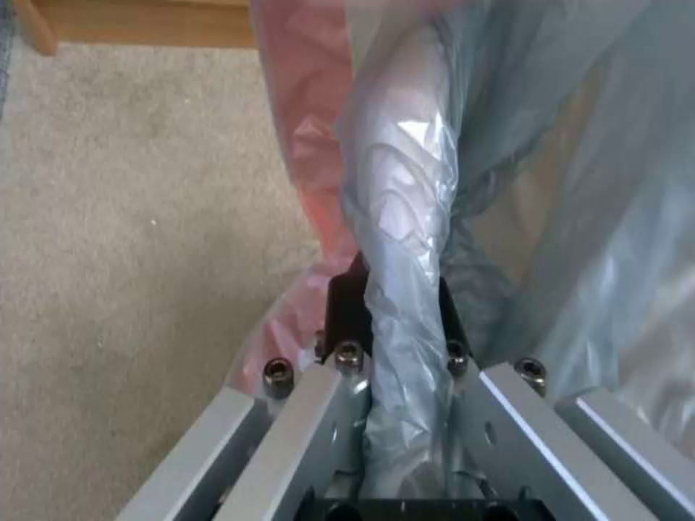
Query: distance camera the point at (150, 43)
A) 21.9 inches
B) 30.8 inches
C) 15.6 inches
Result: C
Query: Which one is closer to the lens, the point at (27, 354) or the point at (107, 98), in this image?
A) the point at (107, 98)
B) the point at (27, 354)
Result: B
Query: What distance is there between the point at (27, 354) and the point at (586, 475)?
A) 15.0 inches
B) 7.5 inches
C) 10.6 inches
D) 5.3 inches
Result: A
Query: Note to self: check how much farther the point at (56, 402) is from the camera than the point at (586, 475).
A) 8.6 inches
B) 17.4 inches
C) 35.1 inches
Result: A
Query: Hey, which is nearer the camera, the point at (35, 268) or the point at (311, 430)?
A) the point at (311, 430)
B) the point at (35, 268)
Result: A
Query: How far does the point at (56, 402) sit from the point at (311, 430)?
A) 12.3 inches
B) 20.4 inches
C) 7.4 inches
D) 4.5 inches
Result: A
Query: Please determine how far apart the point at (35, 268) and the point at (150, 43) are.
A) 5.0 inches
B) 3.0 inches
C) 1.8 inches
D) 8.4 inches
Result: D
